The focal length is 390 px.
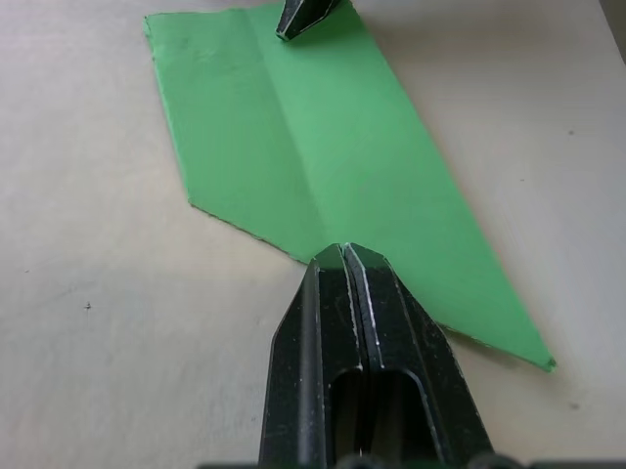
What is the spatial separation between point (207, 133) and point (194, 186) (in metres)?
0.018

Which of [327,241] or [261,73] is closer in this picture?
[327,241]

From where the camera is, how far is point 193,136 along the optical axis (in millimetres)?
116

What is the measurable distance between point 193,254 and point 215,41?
3.16 inches

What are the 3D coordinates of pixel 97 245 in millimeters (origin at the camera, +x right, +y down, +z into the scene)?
(-56, 3, 99)

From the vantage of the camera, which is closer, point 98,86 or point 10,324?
point 10,324

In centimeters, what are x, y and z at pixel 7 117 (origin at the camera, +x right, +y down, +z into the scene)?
(-9.2, -3.5, 11.4)

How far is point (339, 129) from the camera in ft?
0.394

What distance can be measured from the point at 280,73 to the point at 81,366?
0.103 metres

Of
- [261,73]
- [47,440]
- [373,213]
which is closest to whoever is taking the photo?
[47,440]

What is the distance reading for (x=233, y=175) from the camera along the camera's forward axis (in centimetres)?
11.0

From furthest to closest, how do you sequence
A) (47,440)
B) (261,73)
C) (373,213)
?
(261,73), (373,213), (47,440)

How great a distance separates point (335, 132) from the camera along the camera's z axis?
119 millimetres

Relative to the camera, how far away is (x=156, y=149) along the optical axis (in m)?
0.113

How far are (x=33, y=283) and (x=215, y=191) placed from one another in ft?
0.164

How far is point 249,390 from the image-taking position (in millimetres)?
85

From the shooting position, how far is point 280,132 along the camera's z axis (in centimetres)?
11.8

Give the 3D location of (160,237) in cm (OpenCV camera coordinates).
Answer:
(-4.0, 0.1, 10.1)

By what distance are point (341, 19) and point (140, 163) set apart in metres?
0.091

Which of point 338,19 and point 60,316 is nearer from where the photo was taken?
point 60,316

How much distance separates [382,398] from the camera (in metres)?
0.061

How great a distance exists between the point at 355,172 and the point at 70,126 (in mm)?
86

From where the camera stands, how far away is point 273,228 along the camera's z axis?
0.104 meters
